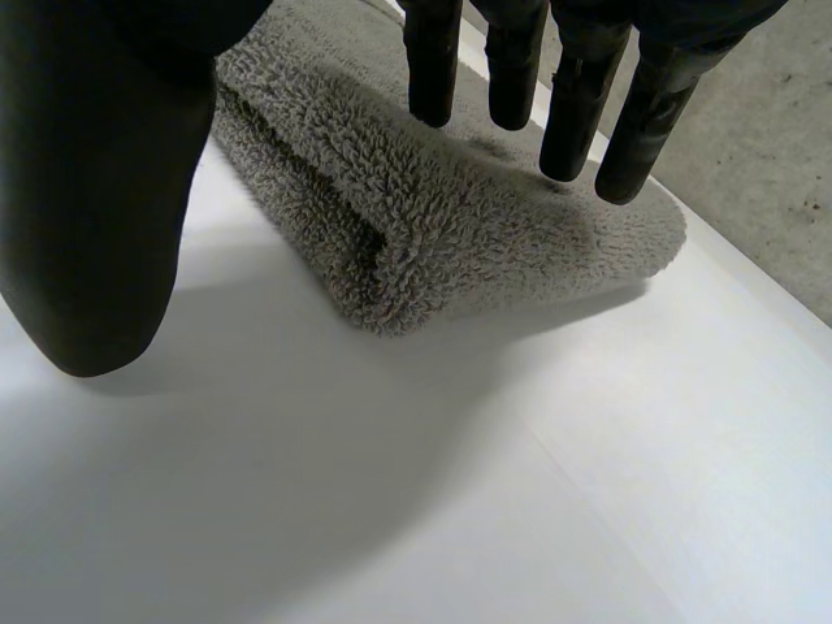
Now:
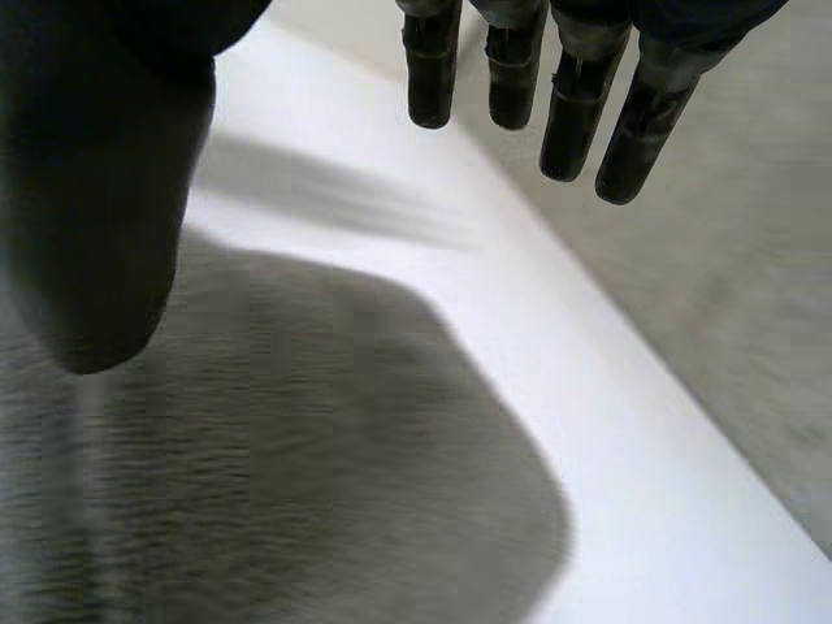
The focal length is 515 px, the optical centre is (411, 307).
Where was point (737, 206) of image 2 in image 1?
out of view
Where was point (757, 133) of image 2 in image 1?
out of view
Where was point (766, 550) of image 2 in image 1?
[776, 316]
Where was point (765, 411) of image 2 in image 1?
[759, 196]
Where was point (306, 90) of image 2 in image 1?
out of view
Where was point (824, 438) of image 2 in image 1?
[823, 209]
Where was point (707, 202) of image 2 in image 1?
out of view
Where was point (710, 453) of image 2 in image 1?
[708, 241]
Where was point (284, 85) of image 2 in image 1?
out of view
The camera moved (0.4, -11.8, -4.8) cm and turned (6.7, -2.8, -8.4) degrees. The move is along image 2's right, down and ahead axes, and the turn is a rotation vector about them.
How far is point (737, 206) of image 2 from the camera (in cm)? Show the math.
In image 1: out of view, so can't triangulate
Estimated depth ≈ 61.3 cm
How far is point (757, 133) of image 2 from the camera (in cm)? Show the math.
In image 1: out of view, so can't triangulate
Estimated depth ≈ 60.1 cm
